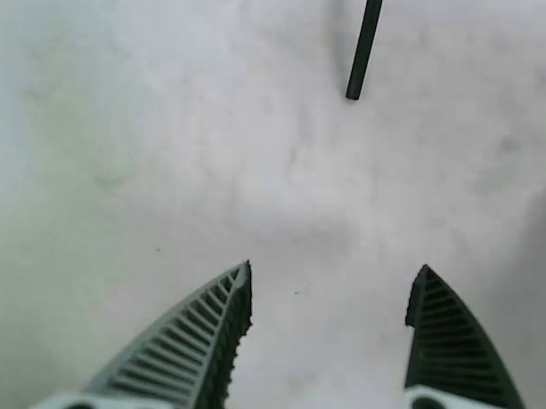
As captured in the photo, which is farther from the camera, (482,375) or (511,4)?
(511,4)

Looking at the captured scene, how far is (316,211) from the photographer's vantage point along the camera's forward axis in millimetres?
153

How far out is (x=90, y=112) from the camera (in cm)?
16.4

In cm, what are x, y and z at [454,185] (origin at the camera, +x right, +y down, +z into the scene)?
(6.6, -0.7, 14.6)

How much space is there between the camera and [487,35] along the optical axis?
0.144 meters

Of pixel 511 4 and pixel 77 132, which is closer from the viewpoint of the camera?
pixel 511 4

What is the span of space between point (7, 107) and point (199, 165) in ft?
0.283

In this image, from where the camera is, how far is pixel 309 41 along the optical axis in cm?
15.2

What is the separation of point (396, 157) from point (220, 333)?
0.306ft

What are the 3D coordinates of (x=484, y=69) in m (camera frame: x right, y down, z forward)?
(0.076, -0.048, 0.144)

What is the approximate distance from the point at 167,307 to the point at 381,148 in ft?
0.341

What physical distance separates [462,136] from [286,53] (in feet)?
0.236

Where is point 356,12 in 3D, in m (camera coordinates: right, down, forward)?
(0.031, -0.072, 0.150)

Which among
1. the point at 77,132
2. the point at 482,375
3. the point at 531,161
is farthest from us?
the point at 77,132

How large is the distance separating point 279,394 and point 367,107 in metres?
0.114

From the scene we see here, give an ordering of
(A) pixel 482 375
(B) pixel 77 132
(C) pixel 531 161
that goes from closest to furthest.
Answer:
(A) pixel 482 375 < (C) pixel 531 161 < (B) pixel 77 132

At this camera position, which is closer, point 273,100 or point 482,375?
point 482,375

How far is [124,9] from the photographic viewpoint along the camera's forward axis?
162mm

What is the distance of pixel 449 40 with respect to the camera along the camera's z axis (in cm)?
14.6

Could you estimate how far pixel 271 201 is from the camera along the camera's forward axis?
0.155m

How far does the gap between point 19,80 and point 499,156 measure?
0.627ft

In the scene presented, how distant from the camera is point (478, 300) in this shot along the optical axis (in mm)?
145

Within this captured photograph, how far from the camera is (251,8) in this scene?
15.5 centimetres
